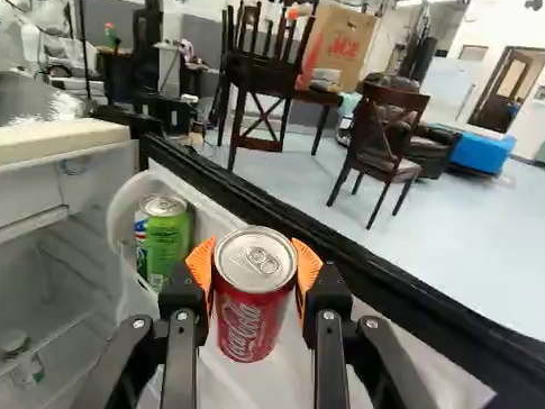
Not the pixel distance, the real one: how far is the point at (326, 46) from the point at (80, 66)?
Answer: roughly 1.98 meters
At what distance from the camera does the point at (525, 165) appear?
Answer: roughly 5.49 meters
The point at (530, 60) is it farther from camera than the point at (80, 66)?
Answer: yes
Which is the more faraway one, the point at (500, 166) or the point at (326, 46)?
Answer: the point at (500, 166)
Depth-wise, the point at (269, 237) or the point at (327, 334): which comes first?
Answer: the point at (327, 334)
